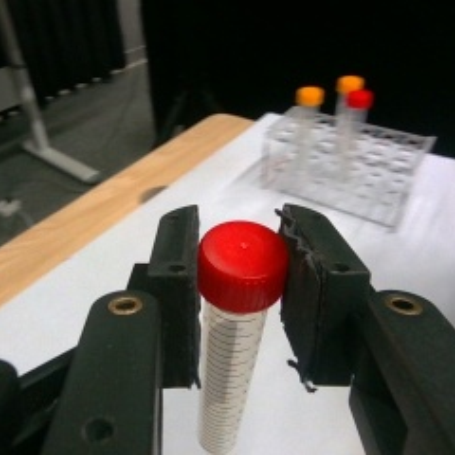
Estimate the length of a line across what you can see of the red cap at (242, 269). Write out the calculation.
Actual size ≈ 2.1 cm
Edge pixels: (242, 222), (242, 311)
Size in pixels = 311 − 222 = 89 px
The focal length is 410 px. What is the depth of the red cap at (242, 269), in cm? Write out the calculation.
Depth = focal length × actual size ÷ size in pixels = 410 × 2.1 ÷ 89 = 9.7 cm
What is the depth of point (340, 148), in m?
0.417
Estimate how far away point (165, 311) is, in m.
0.075
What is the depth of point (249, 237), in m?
0.094
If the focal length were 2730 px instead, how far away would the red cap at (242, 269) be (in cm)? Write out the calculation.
Depth = focal length × actual size ÷ size in pixels = 2730 × 2.1 ÷ 89 = 64.4 cm
